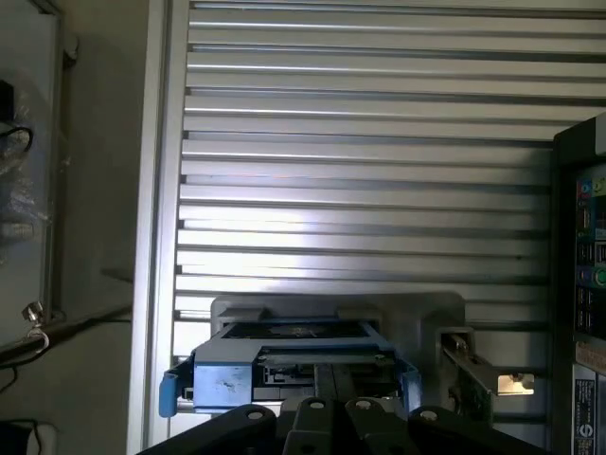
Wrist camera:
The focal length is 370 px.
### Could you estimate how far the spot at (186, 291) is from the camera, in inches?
Somewhere near 13.1 in.

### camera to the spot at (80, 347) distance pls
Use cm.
The camera is 117.9 cm from the spot at (80, 347).

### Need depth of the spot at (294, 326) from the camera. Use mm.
It's about 265 mm away.

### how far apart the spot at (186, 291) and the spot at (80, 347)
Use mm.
Roughly 1087 mm in a straight line.

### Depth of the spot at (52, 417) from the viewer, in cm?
The camera is 117.5 cm from the spot at (52, 417).

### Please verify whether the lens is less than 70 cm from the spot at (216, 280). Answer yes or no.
Yes.

